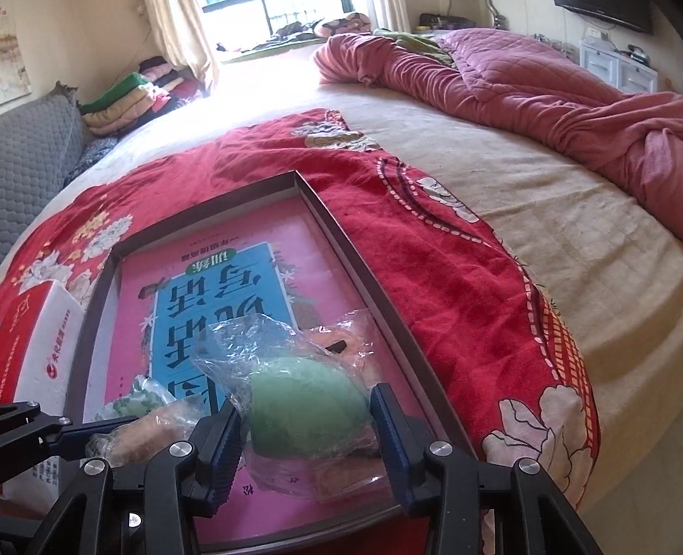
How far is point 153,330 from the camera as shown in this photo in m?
0.212

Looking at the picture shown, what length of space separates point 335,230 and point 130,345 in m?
0.192

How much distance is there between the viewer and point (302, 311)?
0.677 ft

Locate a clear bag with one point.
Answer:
[305, 408]

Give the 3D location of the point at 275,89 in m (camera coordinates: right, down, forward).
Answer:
(-0.243, -0.761, 1.039)

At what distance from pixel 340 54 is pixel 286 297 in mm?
950

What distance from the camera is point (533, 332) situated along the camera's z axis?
162mm

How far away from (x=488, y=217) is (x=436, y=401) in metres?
0.197

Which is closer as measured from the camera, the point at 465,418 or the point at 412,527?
the point at 412,527

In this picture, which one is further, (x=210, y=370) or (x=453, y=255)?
(x=453, y=255)

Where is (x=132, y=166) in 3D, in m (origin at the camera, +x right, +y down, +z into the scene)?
(-0.569, -0.330, 0.670)

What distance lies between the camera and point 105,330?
21.3cm

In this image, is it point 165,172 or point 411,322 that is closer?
point 411,322

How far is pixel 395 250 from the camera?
0.771 ft

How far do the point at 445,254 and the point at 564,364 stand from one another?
116 millimetres

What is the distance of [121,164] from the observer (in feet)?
2.426

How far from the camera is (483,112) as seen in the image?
1.510 ft

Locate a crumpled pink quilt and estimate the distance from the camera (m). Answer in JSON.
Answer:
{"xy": [518, 91], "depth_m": 0.418}

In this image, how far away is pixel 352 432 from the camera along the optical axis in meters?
0.101
